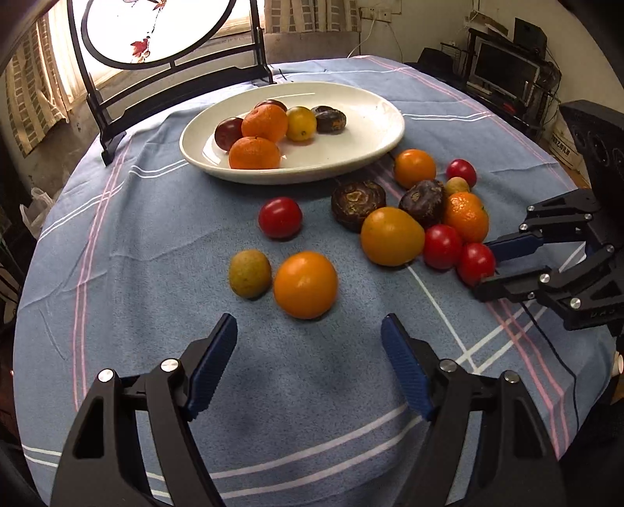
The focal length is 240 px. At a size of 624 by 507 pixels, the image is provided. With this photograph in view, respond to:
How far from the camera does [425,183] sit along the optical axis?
0.163 m

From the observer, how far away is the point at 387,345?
105 mm

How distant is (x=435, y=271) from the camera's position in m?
0.147

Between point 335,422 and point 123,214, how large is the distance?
0.821 feet

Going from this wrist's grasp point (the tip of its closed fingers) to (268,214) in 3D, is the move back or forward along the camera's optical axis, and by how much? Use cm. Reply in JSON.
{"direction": "forward", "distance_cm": 2.7}

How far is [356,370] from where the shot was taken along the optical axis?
116 millimetres

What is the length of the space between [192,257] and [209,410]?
0.108 metres

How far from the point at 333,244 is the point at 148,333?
0.470ft

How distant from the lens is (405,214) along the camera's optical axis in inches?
5.50

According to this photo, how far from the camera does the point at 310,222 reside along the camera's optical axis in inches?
7.05

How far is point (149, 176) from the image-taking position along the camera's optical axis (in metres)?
0.234

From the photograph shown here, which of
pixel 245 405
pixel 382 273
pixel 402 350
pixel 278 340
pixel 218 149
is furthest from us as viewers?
pixel 218 149

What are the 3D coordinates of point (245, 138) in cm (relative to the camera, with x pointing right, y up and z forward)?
(-5.3, 9.8, 17.7)

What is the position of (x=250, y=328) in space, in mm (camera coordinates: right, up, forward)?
(-34, -42, 133)

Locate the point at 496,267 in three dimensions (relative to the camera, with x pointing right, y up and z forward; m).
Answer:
(0.148, -0.008, 0.146)

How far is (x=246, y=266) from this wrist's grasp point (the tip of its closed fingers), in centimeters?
4.6

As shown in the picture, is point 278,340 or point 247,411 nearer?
point 247,411

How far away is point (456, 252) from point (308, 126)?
0.588ft

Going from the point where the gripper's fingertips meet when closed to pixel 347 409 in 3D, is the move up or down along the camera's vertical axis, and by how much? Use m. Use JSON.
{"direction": "down", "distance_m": 0.044}

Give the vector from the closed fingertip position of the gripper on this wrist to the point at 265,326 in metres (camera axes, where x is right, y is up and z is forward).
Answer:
(-0.025, -0.006, 0.003)

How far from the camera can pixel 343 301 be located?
140 mm

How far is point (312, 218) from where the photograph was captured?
0.596 feet

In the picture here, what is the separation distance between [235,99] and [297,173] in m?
0.232

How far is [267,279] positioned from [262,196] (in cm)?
8.7

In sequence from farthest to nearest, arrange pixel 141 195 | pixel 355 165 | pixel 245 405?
pixel 141 195, pixel 355 165, pixel 245 405

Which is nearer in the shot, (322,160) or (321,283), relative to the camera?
(321,283)
